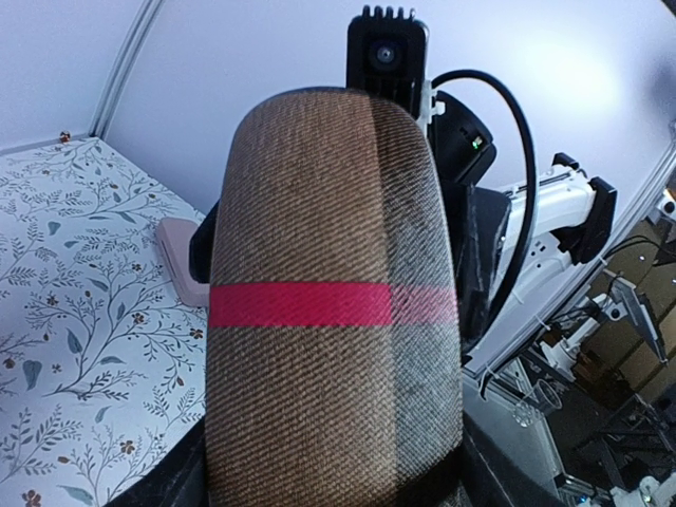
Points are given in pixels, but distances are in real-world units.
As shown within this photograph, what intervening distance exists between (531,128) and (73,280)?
743 mm

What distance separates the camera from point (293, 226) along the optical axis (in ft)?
0.26

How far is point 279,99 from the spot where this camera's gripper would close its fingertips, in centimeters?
9.6

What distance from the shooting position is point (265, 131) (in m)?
0.09

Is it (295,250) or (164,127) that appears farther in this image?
(164,127)

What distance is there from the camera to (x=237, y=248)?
0.08 metres

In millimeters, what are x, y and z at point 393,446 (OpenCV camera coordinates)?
(12, 40, 65)

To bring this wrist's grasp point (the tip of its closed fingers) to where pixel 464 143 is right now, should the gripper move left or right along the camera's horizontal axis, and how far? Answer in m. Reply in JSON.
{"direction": "right", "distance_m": 0.087}

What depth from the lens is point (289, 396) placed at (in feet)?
0.22

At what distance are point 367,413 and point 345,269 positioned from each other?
0.03m

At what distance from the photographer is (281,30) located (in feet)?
1.84

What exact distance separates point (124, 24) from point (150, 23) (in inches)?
2.29

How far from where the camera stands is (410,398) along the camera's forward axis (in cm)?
7.0

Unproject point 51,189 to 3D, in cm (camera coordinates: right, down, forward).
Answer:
(-43.5, -9.0, 42.9)

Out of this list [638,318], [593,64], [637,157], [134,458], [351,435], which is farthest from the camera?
[638,318]

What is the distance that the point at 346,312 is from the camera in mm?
73

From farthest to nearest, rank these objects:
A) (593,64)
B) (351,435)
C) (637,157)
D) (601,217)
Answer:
(637,157) > (593,64) > (601,217) > (351,435)

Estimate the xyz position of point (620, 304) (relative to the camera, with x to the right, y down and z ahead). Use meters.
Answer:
(0.694, 0.137, 0.679)

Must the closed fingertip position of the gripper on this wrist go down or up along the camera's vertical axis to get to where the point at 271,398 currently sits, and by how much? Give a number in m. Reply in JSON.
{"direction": "up", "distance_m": 0.022}

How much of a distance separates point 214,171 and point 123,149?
0.787 feet

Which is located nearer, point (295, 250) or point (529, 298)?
point (295, 250)

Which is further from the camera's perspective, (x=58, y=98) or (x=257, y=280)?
(x=58, y=98)

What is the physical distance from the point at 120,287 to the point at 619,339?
15.860ft

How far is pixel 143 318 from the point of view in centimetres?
38.0

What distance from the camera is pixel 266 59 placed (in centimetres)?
58.2

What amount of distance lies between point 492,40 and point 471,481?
66.1 cm

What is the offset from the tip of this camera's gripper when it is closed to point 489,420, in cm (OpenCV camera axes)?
(31.3, 29.8, 53.5)
